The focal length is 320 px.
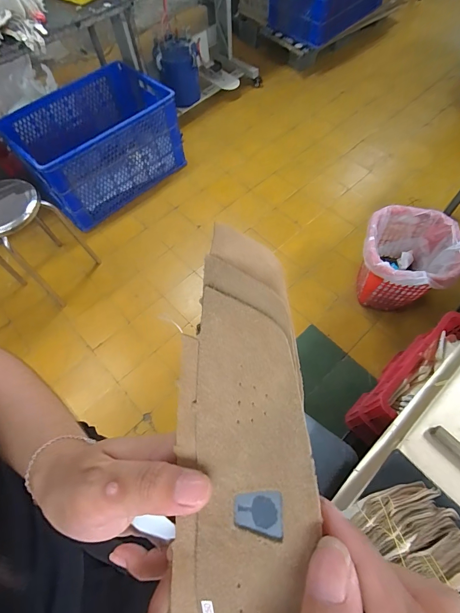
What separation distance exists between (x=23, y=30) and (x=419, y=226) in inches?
67.18

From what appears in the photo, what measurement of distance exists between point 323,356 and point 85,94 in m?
1.78

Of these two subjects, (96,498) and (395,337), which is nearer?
(96,498)

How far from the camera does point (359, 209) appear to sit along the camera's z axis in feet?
5.62

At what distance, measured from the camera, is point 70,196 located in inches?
62.70

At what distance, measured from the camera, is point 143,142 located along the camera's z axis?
1648 millimetres

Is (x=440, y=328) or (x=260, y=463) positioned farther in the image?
(x=440, y=328)

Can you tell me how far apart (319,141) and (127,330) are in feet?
5.12

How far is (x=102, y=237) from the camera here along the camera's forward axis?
173.4cm

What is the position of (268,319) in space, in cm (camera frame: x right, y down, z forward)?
(1.8, 0.6, 14.5)

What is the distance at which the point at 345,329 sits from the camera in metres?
1.47

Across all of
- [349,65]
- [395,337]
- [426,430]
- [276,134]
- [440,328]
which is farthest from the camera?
[349,65]

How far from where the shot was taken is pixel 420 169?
1809 millimetres

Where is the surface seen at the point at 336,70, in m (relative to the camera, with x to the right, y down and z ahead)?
(0.756, -1.682, 2.257)

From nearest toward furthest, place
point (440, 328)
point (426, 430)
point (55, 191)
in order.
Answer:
point (426, 430) < point (440, 328) < point (55, 191)

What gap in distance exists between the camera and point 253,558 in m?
0.13

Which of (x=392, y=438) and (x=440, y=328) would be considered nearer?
(x=392, y=438)

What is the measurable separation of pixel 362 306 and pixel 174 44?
5.891 feet

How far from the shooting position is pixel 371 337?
4.682 ft

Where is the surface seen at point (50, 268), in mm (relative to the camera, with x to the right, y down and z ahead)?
(-913, -194, 1668)

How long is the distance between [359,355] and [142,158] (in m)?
1.47

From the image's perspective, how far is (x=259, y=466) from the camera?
13.8cm

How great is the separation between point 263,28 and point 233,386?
2850mm
